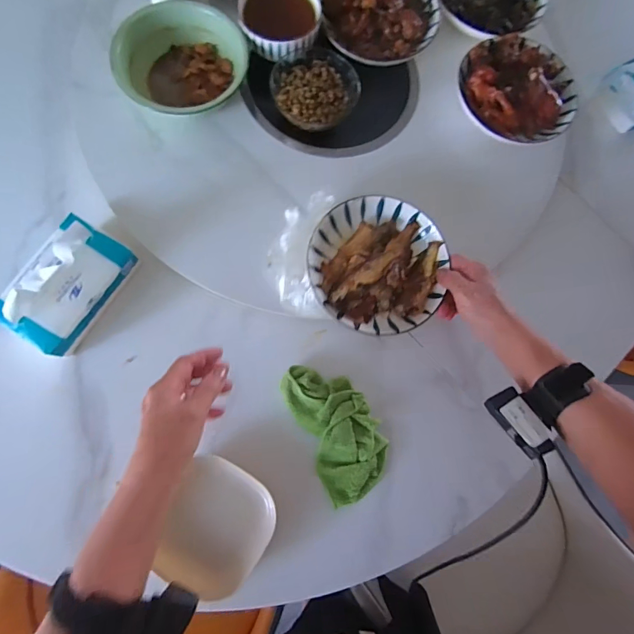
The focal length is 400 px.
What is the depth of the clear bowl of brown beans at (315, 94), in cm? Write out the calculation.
Edge pixels: (270, 88), (361, 89)
Real size ≈ 12.8 cm
Size in pixels = √((361 - 270)² + (89 - 88)²) = 91 px
Depth = focal length · real size / size in pixels = 400 · 12.8 / 91 = 56.3 cm
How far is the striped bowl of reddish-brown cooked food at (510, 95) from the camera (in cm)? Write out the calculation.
Edge pixels: (457, 87), (575, 87)
Real size ≈ 17.1 cm
Size in pixels = 575 - 457 = 118 px
Depth = focal length · real size / size in pixels = 400 · 17.1 / 118 = 58.0 cm
